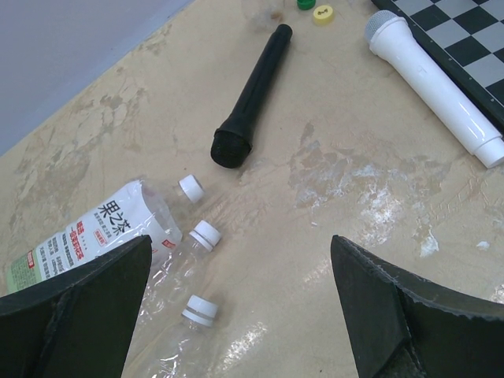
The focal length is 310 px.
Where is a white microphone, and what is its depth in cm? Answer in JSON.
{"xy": [389, 35], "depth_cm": 36.9}
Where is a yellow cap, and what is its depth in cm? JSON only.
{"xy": [323, 13], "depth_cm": 45.4}
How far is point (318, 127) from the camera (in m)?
0.389
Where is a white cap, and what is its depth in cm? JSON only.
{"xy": [200, 310], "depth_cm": 29.0}
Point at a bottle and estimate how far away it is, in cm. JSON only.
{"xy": [137, 210], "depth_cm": 31.6}
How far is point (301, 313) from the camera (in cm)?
30.7
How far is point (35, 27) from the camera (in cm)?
47.1
